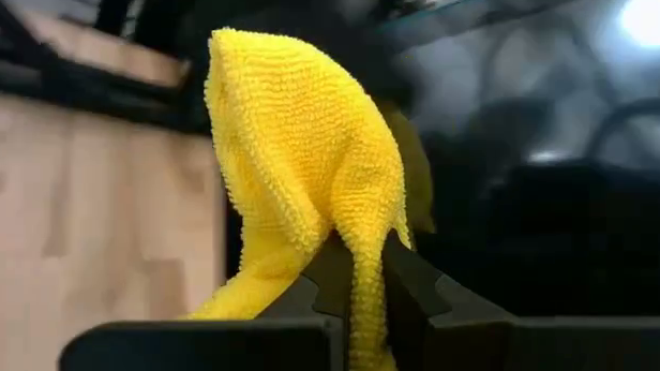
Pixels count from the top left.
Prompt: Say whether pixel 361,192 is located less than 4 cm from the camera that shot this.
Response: no

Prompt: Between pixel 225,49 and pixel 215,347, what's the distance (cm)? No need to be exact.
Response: The distance from pixel 225,49 to pixel 215,347 is 8 cm.

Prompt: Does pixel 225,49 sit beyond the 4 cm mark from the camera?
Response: yes

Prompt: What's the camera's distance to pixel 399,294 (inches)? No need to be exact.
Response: The camera sees pixel 399,294 at a depth of 3 in.

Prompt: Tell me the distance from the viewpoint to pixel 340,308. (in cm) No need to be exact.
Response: In camera coordinates, pixel 340,308 has a depth of 6 cm.

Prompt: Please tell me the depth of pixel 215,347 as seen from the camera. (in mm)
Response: The camera sees pixel 215,347 at a depth of 34 mm.

